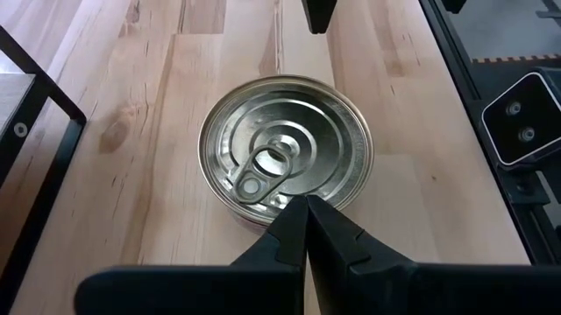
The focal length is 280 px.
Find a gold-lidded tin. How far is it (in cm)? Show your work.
Location: (287, 147)
Opposite edges: (201, 165), (367, 129)
Span in the image = √((367 - 201)² + (165 - 129)²) = 170 px
True span ≈ 8.3 cm
Depth = focal length × true span / span in the image = 280 × 8.3 / 170 = 13.7 cm
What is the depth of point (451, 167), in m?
0.185
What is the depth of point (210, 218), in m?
0.165
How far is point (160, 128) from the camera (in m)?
0.193
